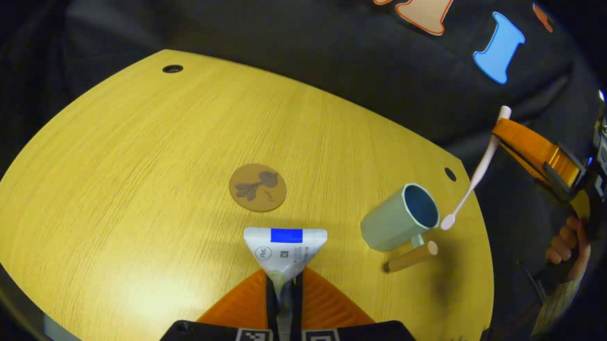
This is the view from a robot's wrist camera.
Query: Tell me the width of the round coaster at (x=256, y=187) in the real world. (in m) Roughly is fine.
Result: 0.08
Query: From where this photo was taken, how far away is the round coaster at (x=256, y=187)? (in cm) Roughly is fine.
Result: 31
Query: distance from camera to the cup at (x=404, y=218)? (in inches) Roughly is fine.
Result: 9
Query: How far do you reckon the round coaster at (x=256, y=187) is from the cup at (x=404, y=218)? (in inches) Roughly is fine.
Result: 8
